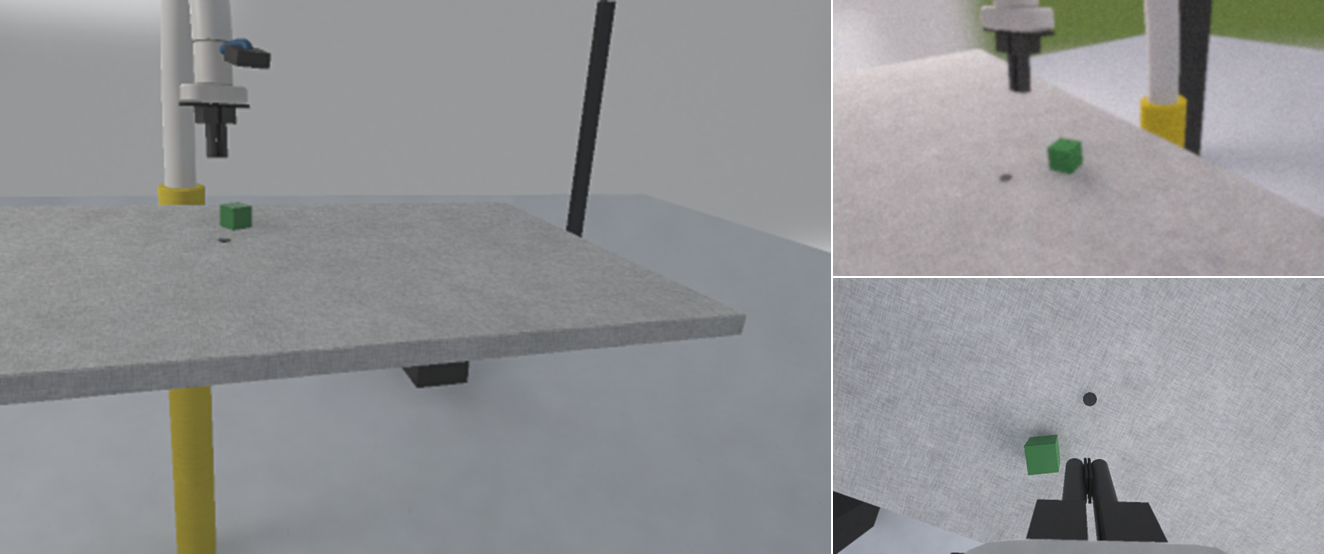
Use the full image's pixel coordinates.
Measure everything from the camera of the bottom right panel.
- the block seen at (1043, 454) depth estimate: 9 in
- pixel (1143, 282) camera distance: 9 in
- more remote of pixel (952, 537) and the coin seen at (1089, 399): Pixel (952, 537)
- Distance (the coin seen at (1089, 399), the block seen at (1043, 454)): 4 in
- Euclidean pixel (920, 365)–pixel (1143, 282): 12 in
